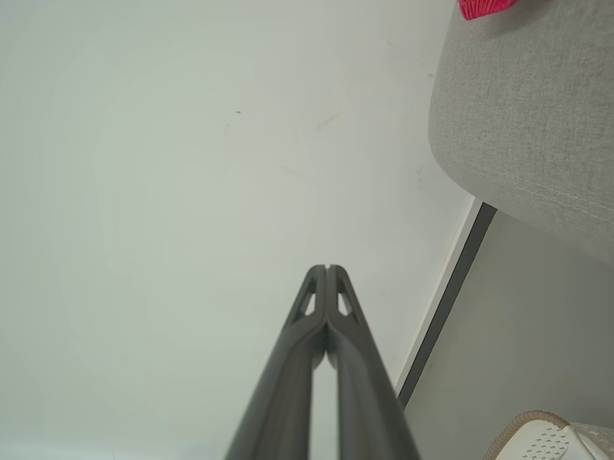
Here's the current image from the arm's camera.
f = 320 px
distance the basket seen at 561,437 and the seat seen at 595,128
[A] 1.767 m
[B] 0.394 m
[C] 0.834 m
B
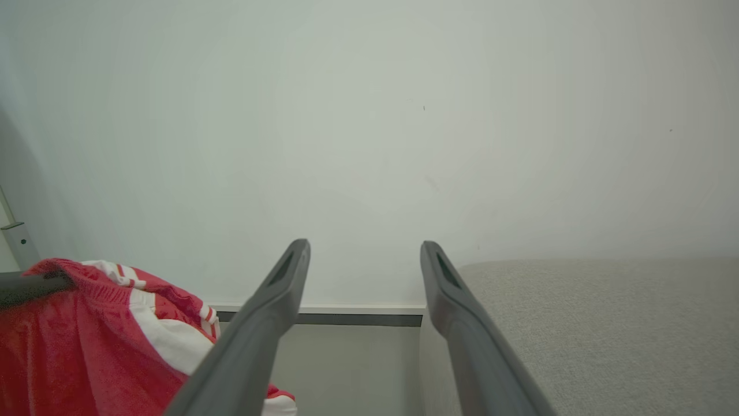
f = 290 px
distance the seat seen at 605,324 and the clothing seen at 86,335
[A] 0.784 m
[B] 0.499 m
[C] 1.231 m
B
